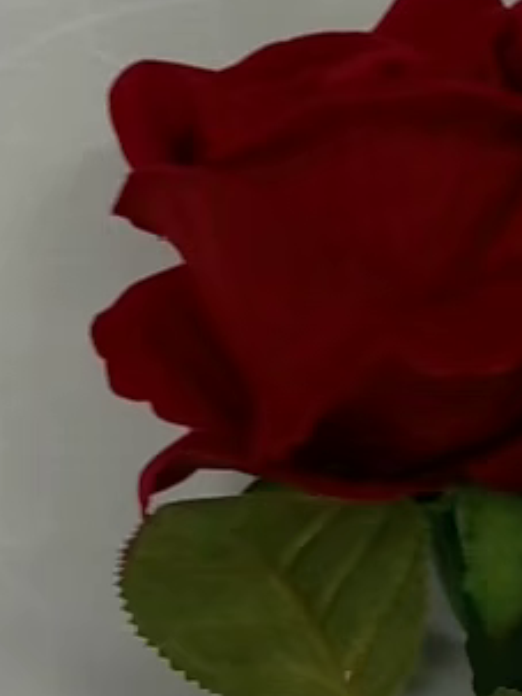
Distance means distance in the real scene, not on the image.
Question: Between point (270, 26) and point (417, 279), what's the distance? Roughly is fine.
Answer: 8 cm.

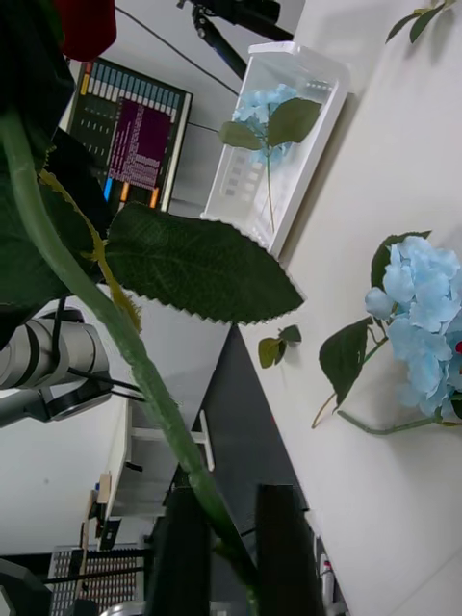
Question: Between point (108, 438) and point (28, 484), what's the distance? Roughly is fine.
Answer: 87 cm.

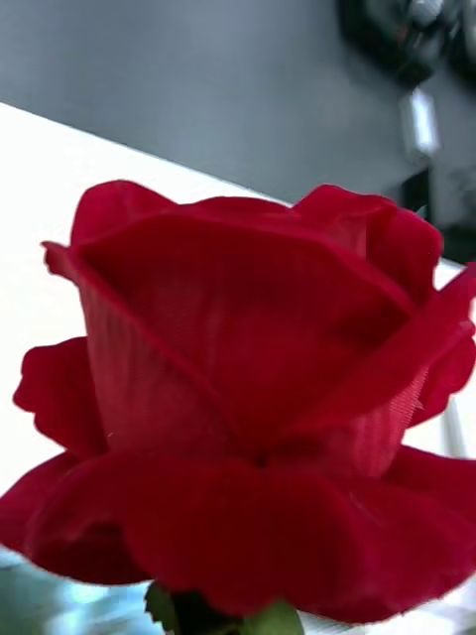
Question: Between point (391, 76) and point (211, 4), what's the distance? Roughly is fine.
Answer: 132 cm.

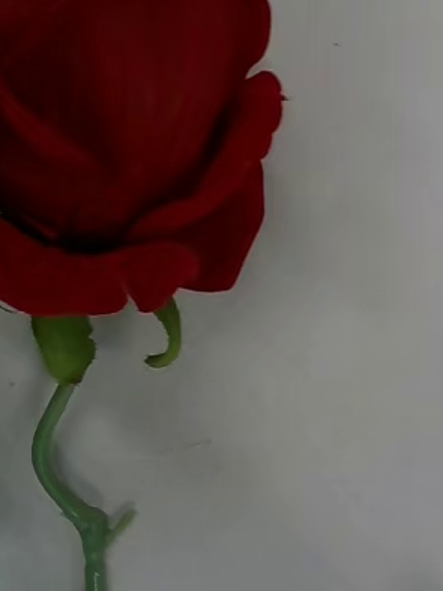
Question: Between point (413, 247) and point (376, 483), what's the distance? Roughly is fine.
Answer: 6 cm.

